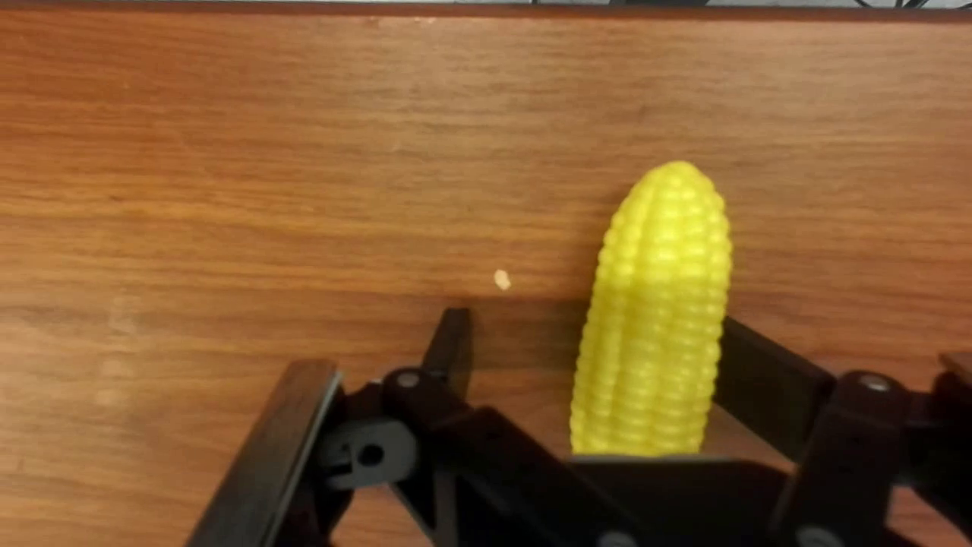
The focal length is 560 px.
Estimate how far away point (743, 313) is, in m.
0.17
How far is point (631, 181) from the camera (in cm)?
16.7
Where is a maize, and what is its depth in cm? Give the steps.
Pixel: (653, 329)
Endpoints: (591, 302), (722, 319)
Size in the image = √((722 - 591)² + (319 - 302)²) = 132 px
True size ≈ 3.4 cm
Depth = focal length × true size / size in the image = 560 × 3.4 / 132 = 14.4 cm
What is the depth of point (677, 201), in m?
0.14
